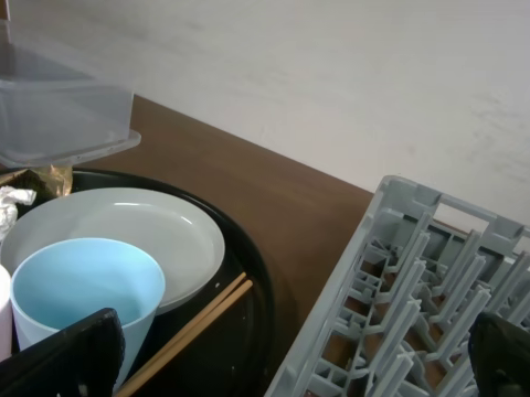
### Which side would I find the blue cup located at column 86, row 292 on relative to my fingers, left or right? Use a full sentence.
The lateral correction needed for the blue cup located at column 86, row 292 is to the left.

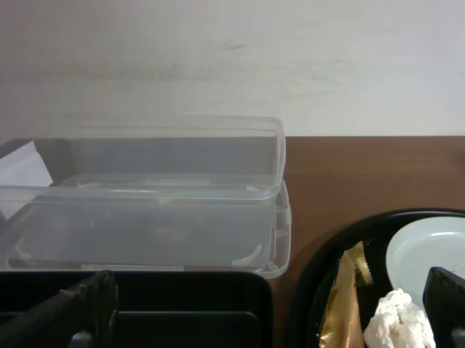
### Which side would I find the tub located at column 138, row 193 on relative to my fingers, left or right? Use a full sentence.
The lateral correction needed for the tub located at column 138, row 193 is to the left.

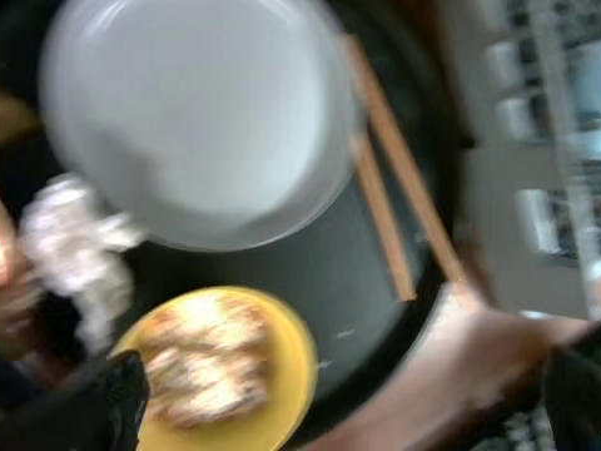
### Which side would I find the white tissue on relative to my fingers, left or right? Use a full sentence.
The lateral correction needed for the white tissue is to the left.

